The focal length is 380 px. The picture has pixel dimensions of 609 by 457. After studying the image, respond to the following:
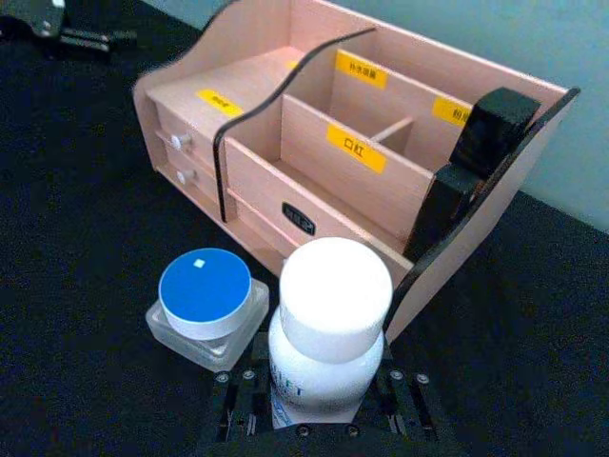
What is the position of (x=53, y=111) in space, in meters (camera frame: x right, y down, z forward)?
(-0.286, -0.135, 0.428)

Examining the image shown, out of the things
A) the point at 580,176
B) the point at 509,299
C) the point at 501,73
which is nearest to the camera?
the point at 501,73

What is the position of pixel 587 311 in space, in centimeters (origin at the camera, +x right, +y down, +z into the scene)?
(22.4, 6.5, 29.1)

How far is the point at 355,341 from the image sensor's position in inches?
4.38

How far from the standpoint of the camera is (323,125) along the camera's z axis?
0.27m

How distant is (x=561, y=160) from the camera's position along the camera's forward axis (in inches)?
14.32

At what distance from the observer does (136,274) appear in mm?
285

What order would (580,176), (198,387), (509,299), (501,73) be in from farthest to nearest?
(580,176) > (509,299) > (501,73) > (198,387)

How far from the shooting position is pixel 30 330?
0.814 ft

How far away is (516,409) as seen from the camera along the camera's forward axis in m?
0.24

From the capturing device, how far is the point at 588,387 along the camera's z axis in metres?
0.25

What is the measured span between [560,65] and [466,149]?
0.19 metres

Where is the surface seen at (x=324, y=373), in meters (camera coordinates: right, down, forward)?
(0.007, 0.048, 0.123)

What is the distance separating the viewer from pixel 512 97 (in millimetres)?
213

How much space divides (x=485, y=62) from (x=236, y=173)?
203 mm

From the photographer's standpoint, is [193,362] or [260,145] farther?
[260,145]

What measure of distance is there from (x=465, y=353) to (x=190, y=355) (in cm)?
18.6

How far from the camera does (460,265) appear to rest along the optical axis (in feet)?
1.01

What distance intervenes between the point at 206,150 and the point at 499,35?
290 mm

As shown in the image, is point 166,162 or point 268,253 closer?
point 268,253

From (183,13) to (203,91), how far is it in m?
0.45

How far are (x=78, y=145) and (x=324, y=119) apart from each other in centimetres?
27.9
